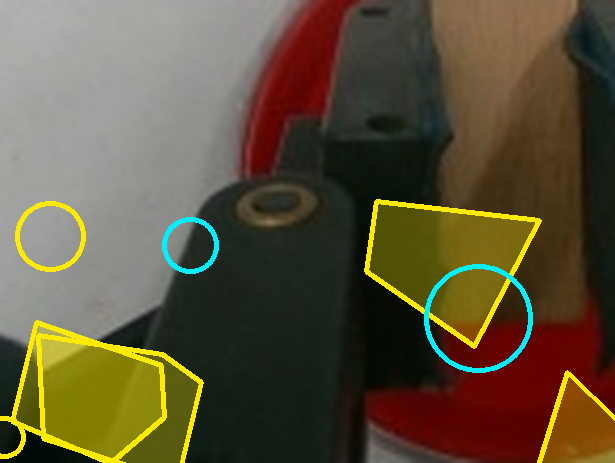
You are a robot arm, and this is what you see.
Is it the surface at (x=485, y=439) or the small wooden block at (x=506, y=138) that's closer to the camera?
the small wooden block at (x=506, y=138)
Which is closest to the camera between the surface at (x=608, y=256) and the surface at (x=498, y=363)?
the surface at (x=608, y=256)
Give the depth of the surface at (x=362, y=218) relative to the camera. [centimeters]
8.2 cm
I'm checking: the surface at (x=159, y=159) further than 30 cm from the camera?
no
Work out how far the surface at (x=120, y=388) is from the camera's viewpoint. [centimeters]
7.8 cm
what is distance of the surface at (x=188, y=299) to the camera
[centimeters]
6.9 cm
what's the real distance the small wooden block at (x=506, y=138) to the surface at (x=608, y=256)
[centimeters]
1.8 cm
